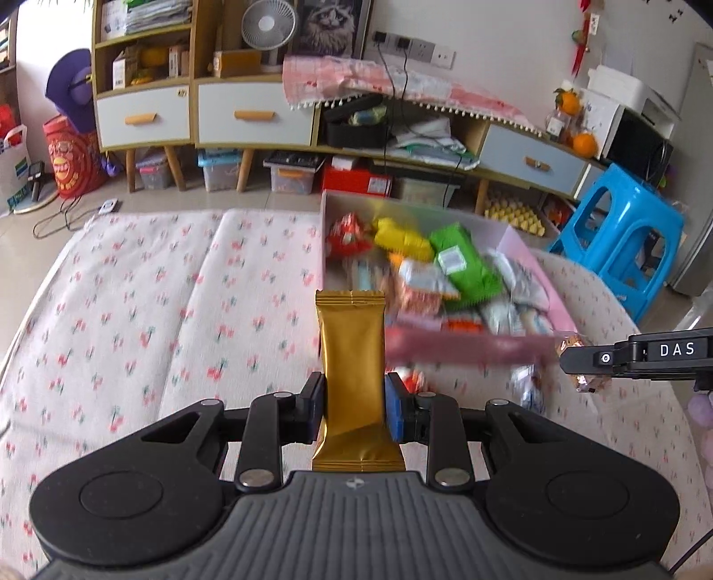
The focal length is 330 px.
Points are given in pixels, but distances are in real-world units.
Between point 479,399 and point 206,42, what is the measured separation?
45.11 inches

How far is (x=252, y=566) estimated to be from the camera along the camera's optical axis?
1.44 inches

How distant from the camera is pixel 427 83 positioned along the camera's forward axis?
860mm

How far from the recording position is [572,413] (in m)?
0.259

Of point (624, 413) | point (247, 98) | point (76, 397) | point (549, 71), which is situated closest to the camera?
point (76, 397)

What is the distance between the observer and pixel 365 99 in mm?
834

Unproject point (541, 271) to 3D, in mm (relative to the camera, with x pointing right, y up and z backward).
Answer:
(220, 38, -343)

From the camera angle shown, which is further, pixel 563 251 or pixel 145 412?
pixel 563 251

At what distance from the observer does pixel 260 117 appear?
0.847 meters

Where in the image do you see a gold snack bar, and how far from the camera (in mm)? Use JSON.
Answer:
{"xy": [351, 357], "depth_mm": 156}

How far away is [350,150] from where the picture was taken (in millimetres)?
959

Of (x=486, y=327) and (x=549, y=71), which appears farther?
(x=549, y=71)

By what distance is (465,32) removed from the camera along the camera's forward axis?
880 millimetres

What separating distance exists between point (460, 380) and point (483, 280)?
0.096 metres

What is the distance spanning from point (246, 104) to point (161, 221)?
67.7 cm

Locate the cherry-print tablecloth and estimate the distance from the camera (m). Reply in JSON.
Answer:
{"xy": [133, 321], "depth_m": 0.251}

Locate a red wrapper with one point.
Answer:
(411, 379)

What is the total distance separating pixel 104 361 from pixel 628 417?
1.722 feet

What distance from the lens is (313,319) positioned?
0.290 meters

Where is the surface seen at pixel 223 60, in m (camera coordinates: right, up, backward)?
(-0.375, 0.700, -0.714)
